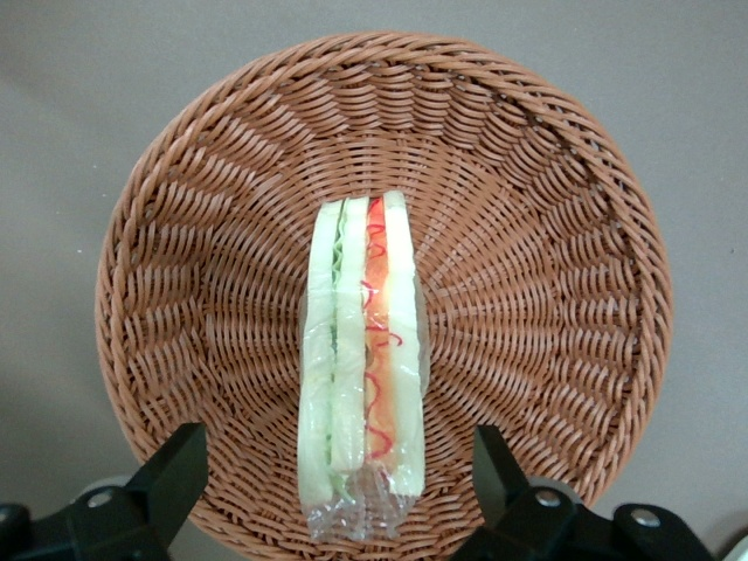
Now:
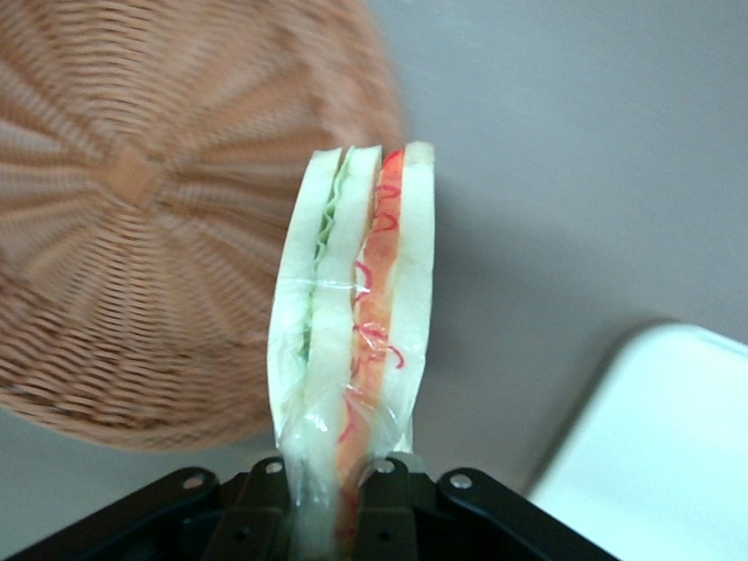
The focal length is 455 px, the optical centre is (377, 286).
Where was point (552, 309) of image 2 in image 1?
[688, 491]
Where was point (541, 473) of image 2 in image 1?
out of view
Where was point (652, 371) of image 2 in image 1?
out of view
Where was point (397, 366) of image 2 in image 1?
moved
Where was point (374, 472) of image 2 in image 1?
on the gripper
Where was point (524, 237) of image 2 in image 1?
[679, 429]
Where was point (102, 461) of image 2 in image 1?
out of view
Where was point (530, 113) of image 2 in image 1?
[707, 335]
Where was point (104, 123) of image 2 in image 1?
hidden
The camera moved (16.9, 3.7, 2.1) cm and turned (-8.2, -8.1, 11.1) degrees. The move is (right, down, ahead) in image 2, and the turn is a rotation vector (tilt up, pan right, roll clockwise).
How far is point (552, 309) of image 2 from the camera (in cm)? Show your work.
Match in image 1: (688, 491)
Lens distortion: small
Corrected for the turn = (688, 491) rotated by (8.2, 8.1, -11.1) degrees = (807, 364)
Disparity in x = 807 - 552 = 255 px
Pixels from centre = 807 - 377 = 430 px
Depth = (focal length × move right - pixels from centre × move ahead) / disparity = (455 × 16.9 - 430 × 2.1) / 255 = (7689.5 - 903) / 255 = 6786.5 / 255 = 26.6 cm
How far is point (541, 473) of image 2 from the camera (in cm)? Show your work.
Match in image 1: out of view, so can't triangulate
Depth by eye ≈ 29.7 cm
